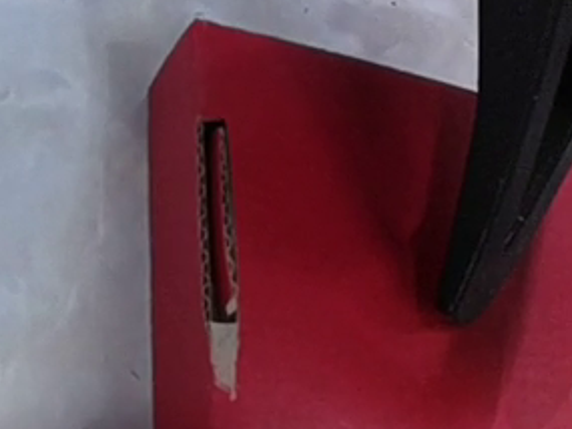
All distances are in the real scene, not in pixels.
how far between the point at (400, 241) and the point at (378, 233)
About 0.5 centimeters apart.

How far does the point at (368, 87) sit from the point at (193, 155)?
It's about 4.0 centimeters.

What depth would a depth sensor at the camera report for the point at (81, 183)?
I'd say 12.7 centimeters.

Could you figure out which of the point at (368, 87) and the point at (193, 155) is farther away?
Probably the point at (368, 87).

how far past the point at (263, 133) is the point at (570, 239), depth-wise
Roughly 2.9 centimeters.

